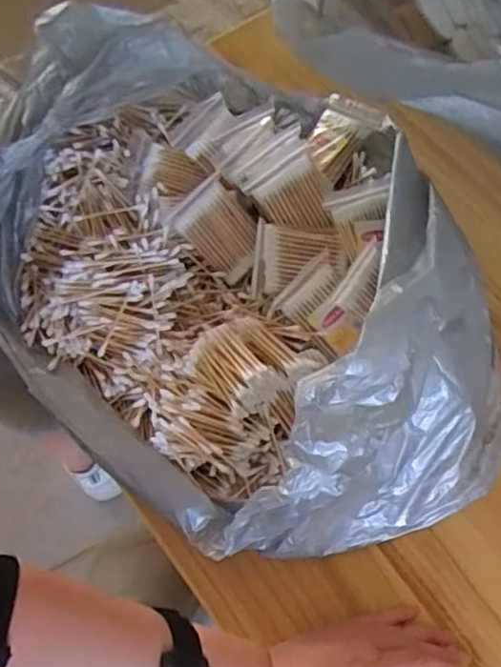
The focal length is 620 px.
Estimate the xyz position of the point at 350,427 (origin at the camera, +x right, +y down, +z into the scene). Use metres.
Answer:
(0.064, 0.060, 0.385)

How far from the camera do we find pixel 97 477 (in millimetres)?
984

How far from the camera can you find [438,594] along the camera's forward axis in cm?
46.5

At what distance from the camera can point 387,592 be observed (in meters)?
0.466

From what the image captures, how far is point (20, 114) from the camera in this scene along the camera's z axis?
2.002 ft

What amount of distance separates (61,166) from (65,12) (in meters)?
0.126

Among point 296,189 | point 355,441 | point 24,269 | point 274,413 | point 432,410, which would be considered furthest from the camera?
point 24,269

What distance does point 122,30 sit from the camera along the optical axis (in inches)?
24.39

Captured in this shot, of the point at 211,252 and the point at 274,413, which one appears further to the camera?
the point at 211,252

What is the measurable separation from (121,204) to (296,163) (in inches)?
6.82

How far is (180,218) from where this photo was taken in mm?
575

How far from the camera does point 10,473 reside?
3.629ft

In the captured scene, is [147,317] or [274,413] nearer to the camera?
[274,413]

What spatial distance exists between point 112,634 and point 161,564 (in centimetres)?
19.4

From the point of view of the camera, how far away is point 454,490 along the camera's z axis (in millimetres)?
466

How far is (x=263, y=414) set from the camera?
48.6 centimetres

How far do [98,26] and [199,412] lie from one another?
36.1 cm

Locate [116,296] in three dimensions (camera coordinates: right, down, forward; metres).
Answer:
(-0.113, -0.029, 0.562)

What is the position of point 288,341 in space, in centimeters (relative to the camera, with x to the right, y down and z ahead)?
(3.4, 0.8, 52.2)

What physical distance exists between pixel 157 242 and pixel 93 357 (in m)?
0.116

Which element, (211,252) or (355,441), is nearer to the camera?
(355,441)

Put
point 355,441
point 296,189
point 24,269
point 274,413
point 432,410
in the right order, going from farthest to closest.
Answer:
point 24,269 > point 296,189 > point 274,413 > point 432,410 > point 355,441

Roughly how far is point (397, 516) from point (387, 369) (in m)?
0.161
